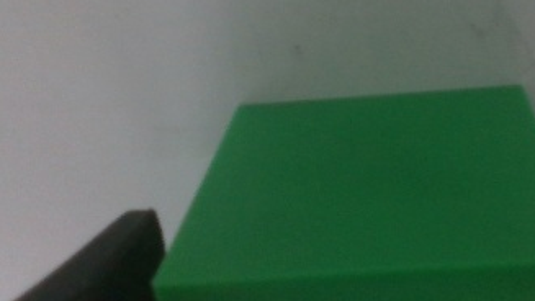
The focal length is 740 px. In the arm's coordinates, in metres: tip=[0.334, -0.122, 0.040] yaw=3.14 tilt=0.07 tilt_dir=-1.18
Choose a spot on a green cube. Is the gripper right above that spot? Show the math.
Green cube: pixel (383, 220)
Spot straight below the gripper: (394, 253)
Error right in the image ≈ -0.001 m
Error up in the image ≈ 0.014 m
Image right, in the arm's axes = (cos(yaw), sin(yaw)) = (cos(3.14), sin(3.14)) = (-1.000, 0.002)
Image up, in the arm's axes = (-sin(yaw), cos(yaw)) = (-0.002, -1.000)
Move = error right * image right + error up * image up = -0.001 * (-1.000, 0.002) + 0.014 * (-0.002, -1.000) = (0.001, -0.014) m
Target = tip + move = (0.334, -0.122) + (0.001, -0.014) = (0.335, -0.136) m
Distance to move = sqrt(0.001^2 + (-0.014)^2) = 0.014 m
Lined up (within 0.02 m)? 0.014 < 0.02, so yes
